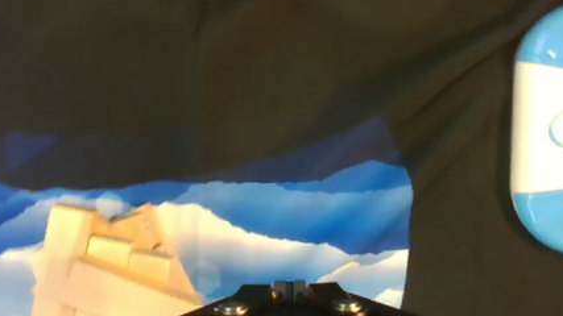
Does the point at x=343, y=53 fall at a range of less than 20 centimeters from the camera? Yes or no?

no

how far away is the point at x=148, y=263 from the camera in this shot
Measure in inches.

14.3 inches

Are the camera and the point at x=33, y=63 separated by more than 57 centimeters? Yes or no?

no

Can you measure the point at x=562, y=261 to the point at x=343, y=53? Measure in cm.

21.1 centimeters

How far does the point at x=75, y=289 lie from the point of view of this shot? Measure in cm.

35.6 centimeters

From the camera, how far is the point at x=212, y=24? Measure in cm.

40.5 centimeters

